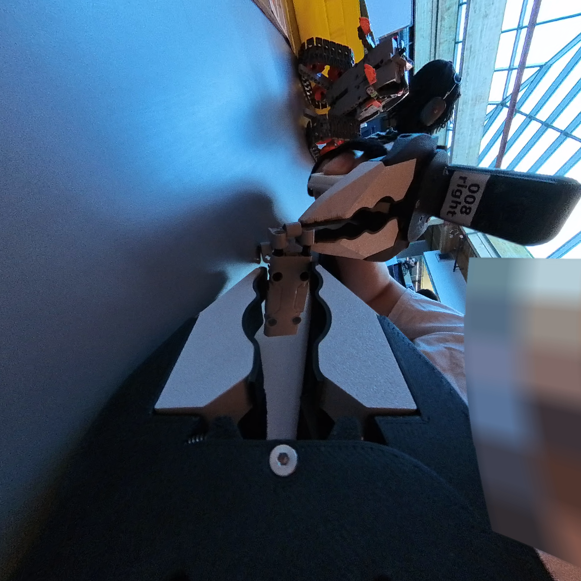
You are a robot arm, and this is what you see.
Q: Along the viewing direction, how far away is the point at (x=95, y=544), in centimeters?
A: 4.0
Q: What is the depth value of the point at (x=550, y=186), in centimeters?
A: 15.3
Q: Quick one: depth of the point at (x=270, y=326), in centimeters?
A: 14.9
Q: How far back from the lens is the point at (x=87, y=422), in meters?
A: 0.067
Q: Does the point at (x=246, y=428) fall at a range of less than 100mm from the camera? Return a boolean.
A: false
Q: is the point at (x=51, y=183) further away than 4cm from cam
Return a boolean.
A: true
